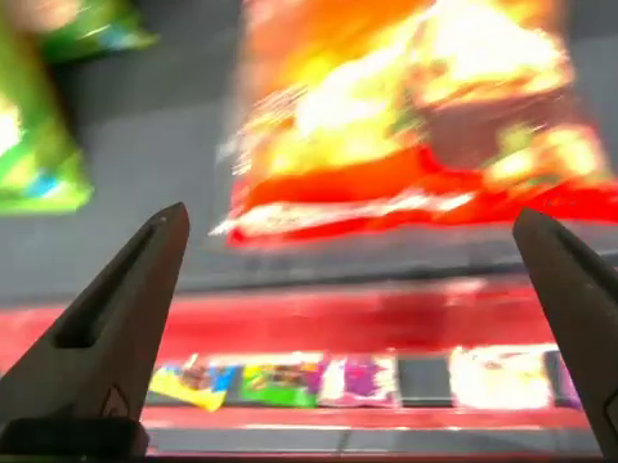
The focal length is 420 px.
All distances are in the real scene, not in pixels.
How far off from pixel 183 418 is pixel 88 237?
0.451 meters

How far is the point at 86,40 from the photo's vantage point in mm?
320

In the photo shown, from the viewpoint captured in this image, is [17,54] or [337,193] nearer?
[337,193]

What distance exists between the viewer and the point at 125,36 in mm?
322

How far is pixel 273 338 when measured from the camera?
19.7 centimetres

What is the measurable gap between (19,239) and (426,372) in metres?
0.466

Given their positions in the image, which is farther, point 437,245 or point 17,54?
point 17,54

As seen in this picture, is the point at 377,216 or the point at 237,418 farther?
the point at 237,418

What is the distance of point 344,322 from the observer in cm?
18.2

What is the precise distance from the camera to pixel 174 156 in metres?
0.254

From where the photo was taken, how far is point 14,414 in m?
0.066

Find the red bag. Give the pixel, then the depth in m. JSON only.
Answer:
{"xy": [413, 116], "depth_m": 0.157}

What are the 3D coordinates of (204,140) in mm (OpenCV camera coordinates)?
(-62, -54, 254)

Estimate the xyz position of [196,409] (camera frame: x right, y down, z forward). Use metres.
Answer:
(-0.157, 0.249, 0.588)

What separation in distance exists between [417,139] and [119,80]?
9.75 inches

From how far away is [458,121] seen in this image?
152mm

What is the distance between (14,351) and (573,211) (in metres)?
0.279

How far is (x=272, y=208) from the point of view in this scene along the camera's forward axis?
20.0 centimetres
